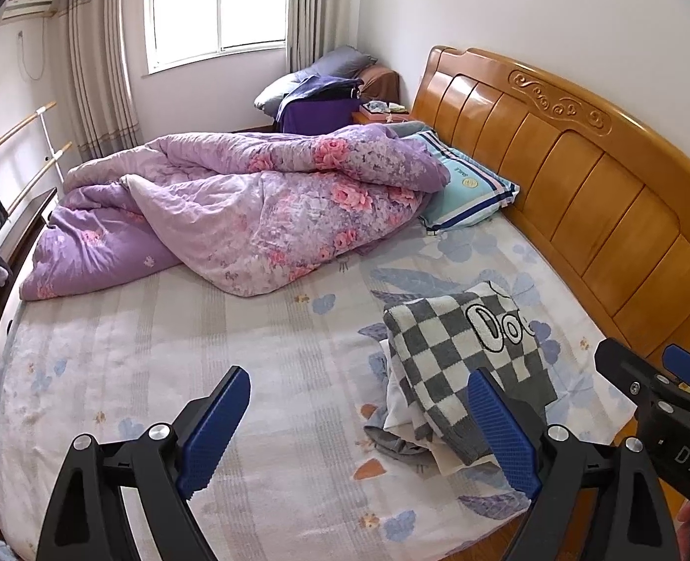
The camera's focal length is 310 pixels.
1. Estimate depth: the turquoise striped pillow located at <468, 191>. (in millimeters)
1048
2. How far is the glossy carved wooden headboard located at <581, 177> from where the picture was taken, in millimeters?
734
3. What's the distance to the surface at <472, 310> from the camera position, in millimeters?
558
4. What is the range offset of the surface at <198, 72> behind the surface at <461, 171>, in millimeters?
1131
